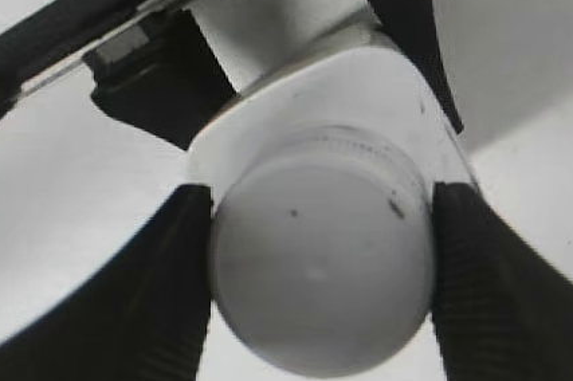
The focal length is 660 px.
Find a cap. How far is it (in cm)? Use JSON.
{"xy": [321, 260], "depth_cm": 10.3}
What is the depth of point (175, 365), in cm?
9.2
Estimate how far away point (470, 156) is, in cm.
22.4
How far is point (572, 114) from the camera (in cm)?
21.5
